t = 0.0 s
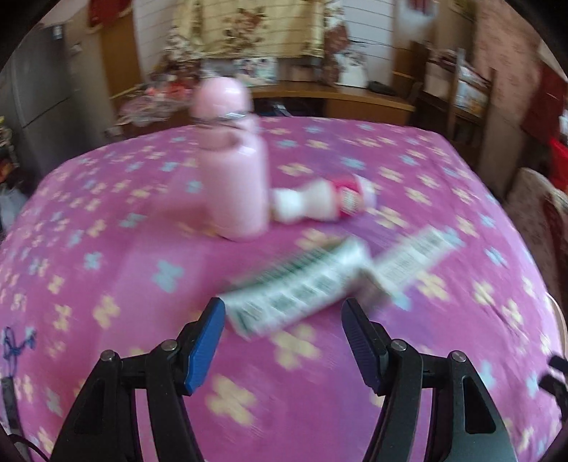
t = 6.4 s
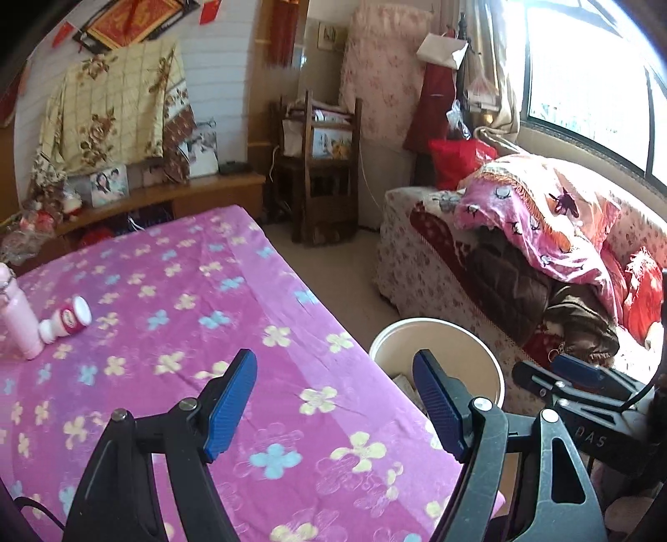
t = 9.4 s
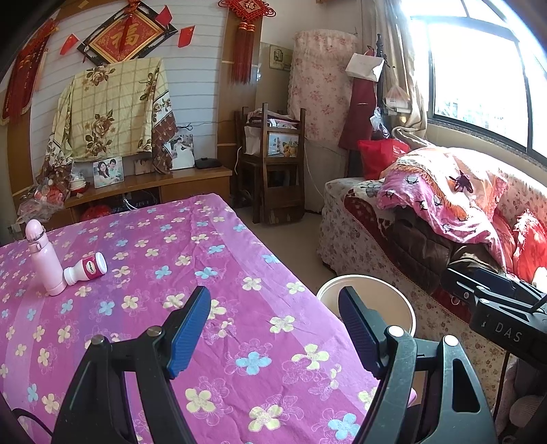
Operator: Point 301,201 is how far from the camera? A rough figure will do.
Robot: around 164 centimetres
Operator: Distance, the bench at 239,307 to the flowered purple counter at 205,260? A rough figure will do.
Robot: around 16 centimetres
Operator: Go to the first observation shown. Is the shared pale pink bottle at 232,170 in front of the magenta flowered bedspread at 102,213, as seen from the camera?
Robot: yes
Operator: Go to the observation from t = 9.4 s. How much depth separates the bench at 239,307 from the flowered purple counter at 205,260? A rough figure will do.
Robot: around 11 centimetres
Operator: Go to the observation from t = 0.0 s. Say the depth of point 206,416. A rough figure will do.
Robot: around 12 centimetres
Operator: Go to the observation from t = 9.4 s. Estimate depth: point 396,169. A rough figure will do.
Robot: around 70 centimetres
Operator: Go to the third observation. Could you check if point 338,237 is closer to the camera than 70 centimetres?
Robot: no
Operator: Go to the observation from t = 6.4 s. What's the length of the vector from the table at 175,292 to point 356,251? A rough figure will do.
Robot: around 123 centimetres
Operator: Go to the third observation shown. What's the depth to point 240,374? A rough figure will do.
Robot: around 22 centimetres
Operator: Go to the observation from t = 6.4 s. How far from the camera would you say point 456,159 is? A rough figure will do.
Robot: around 84 centimetres
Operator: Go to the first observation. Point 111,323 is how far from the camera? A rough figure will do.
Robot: around 17 centimetres
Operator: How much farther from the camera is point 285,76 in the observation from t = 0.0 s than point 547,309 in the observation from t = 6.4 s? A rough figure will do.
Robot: 73 centimetres
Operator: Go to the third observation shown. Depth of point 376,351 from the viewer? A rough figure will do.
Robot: around 6 centimetres
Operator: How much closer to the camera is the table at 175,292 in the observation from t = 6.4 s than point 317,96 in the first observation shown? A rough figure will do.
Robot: 70 centimetres
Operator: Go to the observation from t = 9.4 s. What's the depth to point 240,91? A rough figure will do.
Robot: around 151 centimetres
